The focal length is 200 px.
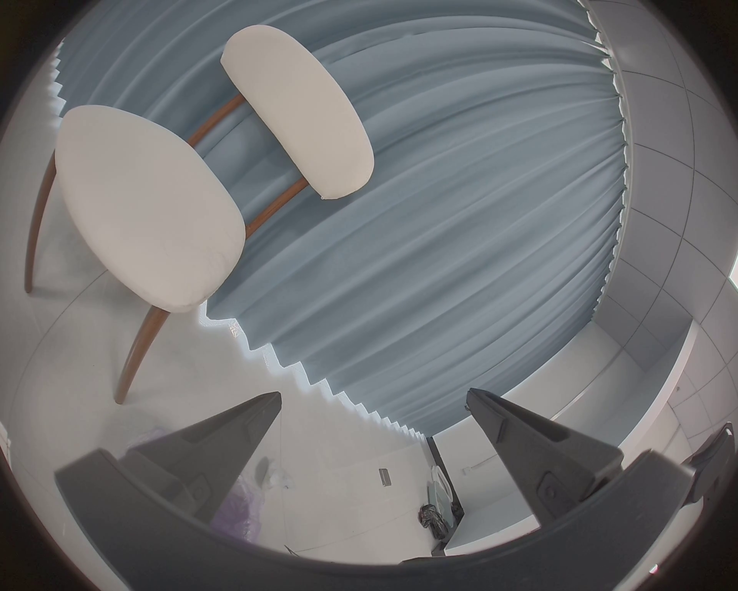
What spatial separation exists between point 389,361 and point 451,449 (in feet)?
6.749

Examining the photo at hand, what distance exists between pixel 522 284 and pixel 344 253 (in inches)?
38.44

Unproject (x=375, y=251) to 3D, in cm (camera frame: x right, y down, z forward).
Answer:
(2.2, -14.5, 65.3)

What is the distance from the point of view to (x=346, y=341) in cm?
93.7

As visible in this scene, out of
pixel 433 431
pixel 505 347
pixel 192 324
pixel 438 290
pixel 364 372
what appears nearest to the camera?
pixel 192 324

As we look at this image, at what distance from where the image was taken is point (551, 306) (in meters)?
1.187

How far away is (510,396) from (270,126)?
3.085 meters

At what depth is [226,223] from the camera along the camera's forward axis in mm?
324

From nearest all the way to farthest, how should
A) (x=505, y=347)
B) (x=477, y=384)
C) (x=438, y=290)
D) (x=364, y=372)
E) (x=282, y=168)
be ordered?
(x=282, y=168)
(x=438, y=290)
(x=364, y=372)
(x=505, y=347)
(x=477, y=384)

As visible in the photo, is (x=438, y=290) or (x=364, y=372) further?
(x=364, y=372)

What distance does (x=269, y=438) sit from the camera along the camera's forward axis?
58.0 cm

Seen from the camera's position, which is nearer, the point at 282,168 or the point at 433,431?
the point at 282,168

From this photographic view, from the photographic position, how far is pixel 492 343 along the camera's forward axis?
1.207 metres

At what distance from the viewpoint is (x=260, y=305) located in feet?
2.368

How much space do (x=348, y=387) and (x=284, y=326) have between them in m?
0.579

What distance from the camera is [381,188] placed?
52.1cm

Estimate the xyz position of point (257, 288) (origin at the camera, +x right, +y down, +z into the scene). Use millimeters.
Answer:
(-390, -26, 646)

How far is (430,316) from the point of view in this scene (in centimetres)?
87.5

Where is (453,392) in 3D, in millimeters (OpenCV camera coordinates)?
(708, 807, 1496)

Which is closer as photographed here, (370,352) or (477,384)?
(370,352)

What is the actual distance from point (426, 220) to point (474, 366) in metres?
1.193

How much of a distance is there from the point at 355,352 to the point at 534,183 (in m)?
1.146

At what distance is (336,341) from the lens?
0.947m
